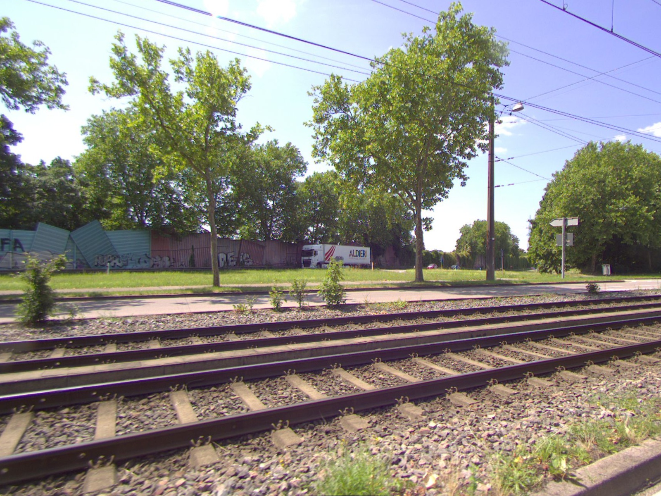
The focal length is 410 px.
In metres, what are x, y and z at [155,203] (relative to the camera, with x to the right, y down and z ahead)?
(-19.01, -4.66, 45.23)

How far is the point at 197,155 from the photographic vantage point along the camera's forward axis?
19652 mm

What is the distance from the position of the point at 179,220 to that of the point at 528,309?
44721 mm

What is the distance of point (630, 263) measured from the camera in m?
53.1

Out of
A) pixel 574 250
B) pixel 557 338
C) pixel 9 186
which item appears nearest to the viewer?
pixel 557 338

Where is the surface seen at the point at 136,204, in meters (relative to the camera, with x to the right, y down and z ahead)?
(-21.31, -4.56, 45.99)

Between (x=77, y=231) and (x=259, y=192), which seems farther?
(x=259, y=192)

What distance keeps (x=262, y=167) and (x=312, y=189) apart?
36.6ft

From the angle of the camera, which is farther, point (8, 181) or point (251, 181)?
point (251, 181)

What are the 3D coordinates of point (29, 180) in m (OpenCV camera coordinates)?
(-29.50, -6.39, 41.36)

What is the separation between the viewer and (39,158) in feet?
145

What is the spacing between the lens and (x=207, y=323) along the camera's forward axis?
8.61 m

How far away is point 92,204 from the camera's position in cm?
4178

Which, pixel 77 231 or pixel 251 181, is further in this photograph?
pixel 251 181

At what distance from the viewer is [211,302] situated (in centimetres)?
1291

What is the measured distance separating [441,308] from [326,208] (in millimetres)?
58071

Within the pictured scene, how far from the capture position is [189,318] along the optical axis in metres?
9.14

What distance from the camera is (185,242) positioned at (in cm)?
5044

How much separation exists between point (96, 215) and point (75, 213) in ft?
8.85

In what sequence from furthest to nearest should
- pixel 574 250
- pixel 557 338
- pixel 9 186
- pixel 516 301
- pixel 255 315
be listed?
pixel 574 250 > pixel 9 186 > pixel 516 301 > pixel 255 315 > pixel 557 338

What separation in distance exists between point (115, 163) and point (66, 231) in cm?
810

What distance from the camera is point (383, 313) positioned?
9.64 metres

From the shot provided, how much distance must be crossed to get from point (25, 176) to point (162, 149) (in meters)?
33.9
